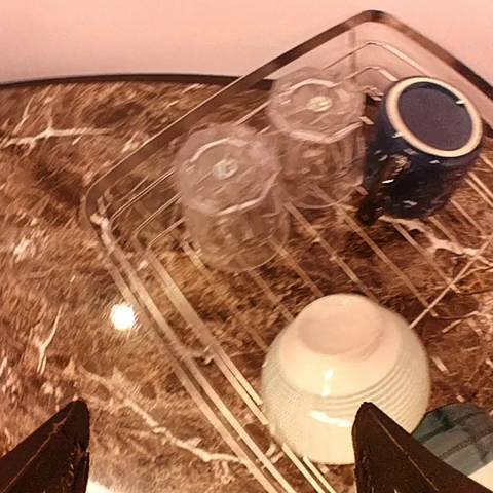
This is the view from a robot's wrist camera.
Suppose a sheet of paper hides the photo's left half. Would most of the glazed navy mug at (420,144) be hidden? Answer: no
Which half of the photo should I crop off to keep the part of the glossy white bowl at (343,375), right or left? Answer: left
